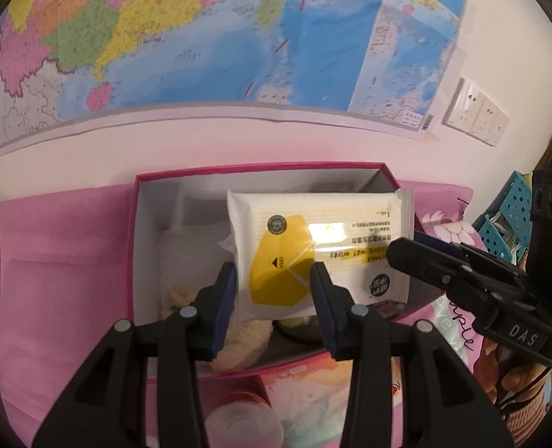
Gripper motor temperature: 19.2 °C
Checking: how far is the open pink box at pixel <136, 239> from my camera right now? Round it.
It's about 0.16 m away.

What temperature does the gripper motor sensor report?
19.2 °C

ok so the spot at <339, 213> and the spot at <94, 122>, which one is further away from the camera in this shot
The spot at <94, 122> lies farther out.

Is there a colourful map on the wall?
Yes, a colourful map is on the wall.

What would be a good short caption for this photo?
Gripper with a white and yellow packet at an open box

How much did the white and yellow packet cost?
I can't tell its price from the photo.

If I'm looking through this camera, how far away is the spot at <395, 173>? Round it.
About 0.33 m.

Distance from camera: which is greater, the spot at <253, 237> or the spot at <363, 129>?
The spot at <363, 129> is farther.

